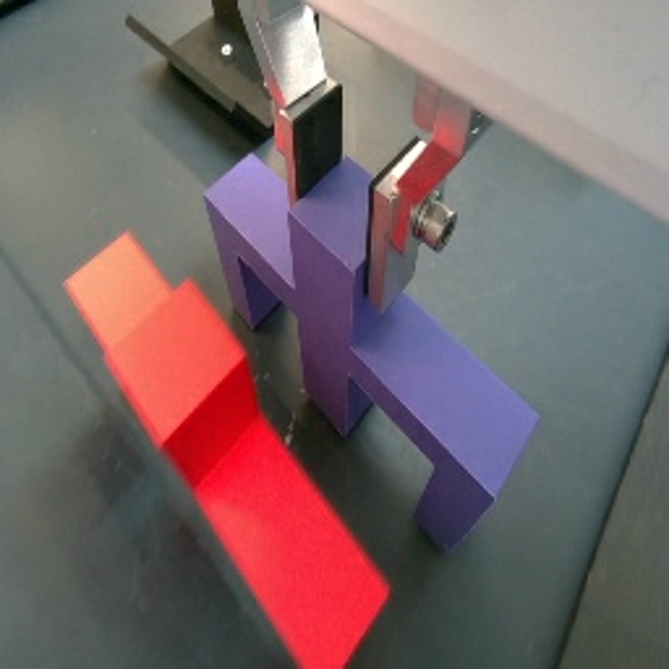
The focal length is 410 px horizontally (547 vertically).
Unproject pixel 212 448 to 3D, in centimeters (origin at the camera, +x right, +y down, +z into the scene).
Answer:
(-3.7, 2.8, 13.3)

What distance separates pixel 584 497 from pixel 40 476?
0.842 ft

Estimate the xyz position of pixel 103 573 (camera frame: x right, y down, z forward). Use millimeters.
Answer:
(-90, 72, 162)

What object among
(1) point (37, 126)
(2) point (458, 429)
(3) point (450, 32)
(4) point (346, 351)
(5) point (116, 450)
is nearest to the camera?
(3) point (450, 32)

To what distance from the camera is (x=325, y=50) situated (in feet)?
1.160

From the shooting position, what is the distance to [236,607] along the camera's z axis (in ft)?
0.569

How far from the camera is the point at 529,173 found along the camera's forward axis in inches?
11.65

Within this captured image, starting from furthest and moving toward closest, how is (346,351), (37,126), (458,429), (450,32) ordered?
1. (37,126)
2. (346,351)
3. (458,429)
4. (450,32)

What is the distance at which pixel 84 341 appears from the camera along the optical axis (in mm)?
237

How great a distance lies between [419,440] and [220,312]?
13.9cm

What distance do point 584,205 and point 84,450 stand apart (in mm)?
327

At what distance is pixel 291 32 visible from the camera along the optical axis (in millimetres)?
129

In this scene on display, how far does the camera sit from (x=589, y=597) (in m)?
0.178

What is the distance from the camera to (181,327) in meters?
0.123

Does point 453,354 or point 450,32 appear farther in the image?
point 453,354

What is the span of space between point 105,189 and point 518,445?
28.5 centimetres

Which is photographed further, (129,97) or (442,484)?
(129,97)

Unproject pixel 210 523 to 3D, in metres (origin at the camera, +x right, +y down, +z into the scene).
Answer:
(-0.056, 0.068, 0.194)

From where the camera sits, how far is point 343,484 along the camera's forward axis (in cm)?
20.6

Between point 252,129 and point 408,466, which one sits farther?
point 252,129

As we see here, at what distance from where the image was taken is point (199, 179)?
29.0cm

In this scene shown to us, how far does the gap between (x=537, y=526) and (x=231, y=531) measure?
152 millimetres

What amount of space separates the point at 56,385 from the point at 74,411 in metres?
0.017
